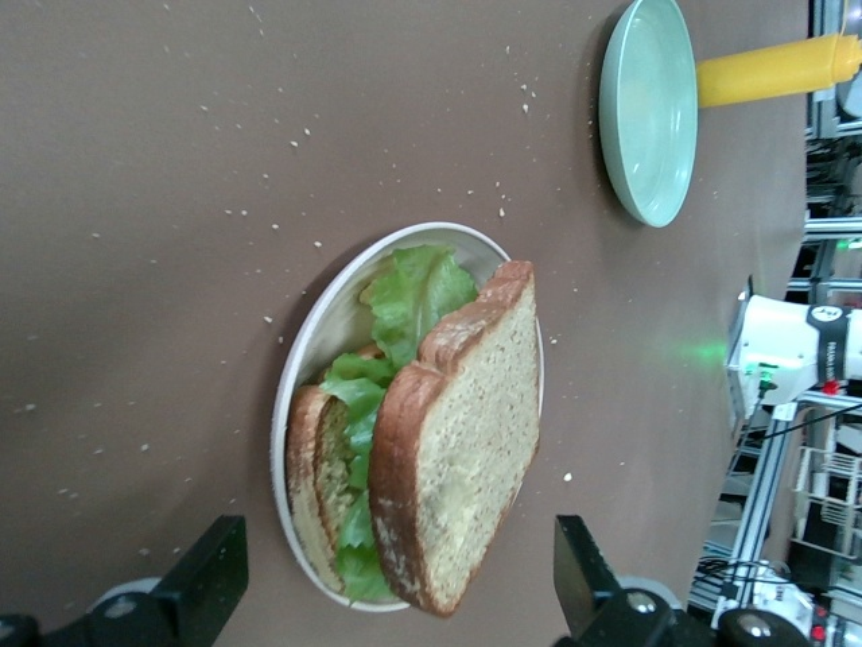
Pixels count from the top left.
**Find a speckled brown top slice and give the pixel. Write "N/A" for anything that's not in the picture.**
x=465, y=430

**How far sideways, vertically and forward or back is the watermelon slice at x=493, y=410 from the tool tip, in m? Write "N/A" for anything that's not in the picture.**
N/A

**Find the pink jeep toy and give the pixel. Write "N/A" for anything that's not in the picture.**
N/A

